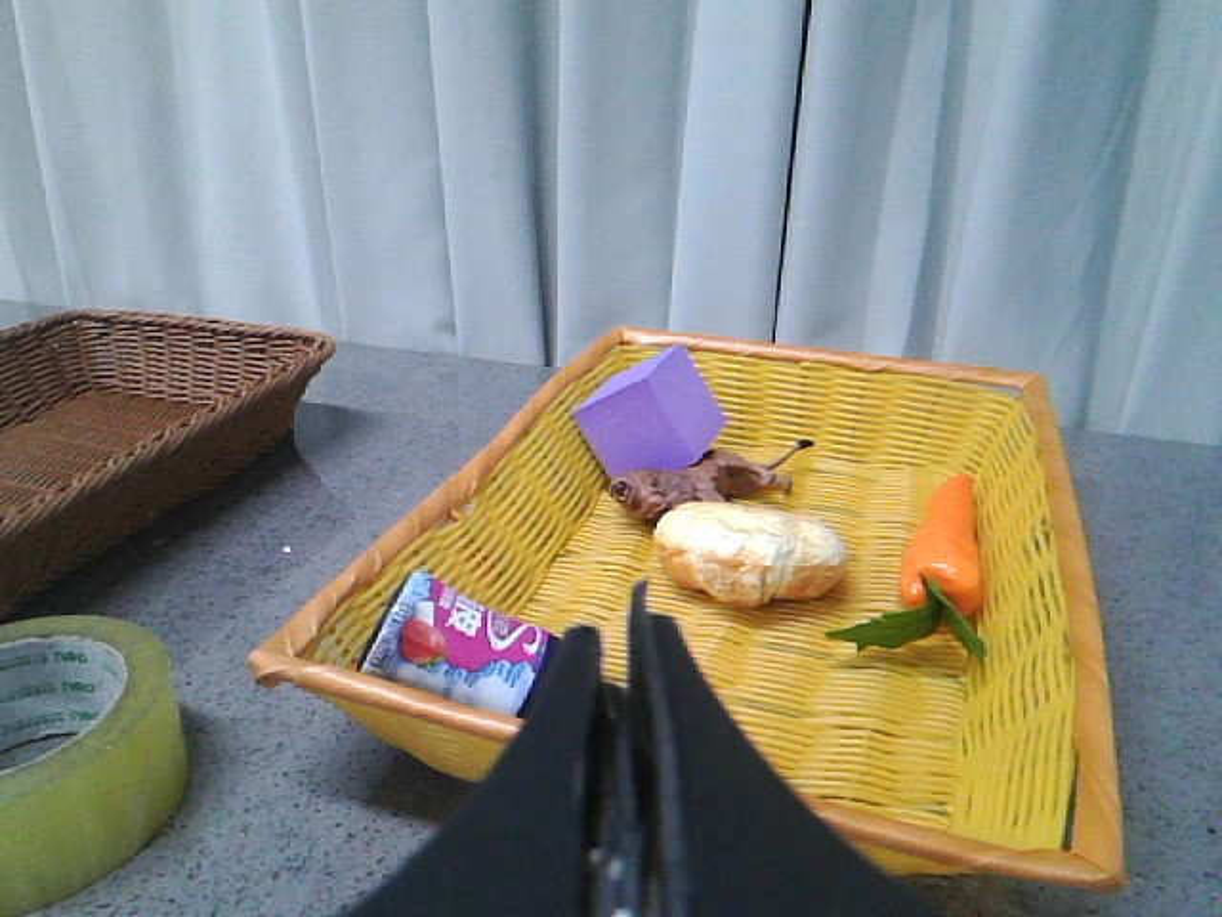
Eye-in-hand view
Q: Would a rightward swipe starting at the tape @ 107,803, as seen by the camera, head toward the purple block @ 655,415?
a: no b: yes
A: b: yes
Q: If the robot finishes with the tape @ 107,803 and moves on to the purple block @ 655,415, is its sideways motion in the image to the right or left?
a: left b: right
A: b: right
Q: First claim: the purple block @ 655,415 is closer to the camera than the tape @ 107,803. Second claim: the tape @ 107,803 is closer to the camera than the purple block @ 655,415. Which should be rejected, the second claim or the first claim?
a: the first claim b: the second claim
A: a: the first claim
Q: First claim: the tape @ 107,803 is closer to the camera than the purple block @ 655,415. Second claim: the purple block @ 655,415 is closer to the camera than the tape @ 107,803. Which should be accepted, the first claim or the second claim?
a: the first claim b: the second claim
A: a: the first claim
